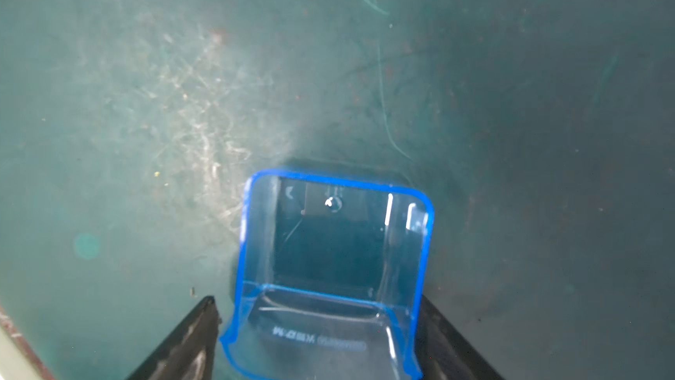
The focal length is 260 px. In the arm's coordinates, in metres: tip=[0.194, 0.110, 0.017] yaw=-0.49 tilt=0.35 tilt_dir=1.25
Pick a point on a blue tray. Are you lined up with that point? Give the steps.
Blue tray: pixel (331, 257)
Where the gripper would land: (310, 301)
Error right in the picture ≈ 0.009 m
Error up in the picture ≈ 0.016 m
Picture right, in the arm's axes = (cos(yaw), sin(yaw)) = (cos(-0.49), sin(-0.49)) = (0.882, -0.471)
Picture up, in the arm's axes = (-sin(yaw), cos(yaw)) = (0.471, 0.882)
Move = error right × picture right + error up × picture up = 0.009 × (0.882, -0.471) + 0.016 × (0.471, 0.882) = (0.015, 0.010) m
Target = tip + move = (0.194, 0.110) + (0.015, 0.010) = (0.209, 0.120) m
Length of the move = √(0.015² + 0.010²) = 0.018 m
Lined up (within 0.02 m)? 0.018 < 0.02, so yes
